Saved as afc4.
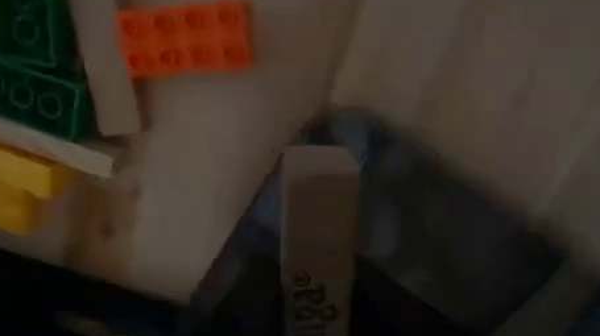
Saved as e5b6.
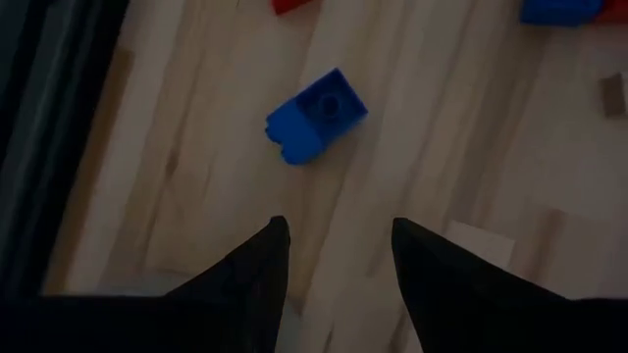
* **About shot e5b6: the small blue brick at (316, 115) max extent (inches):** 2
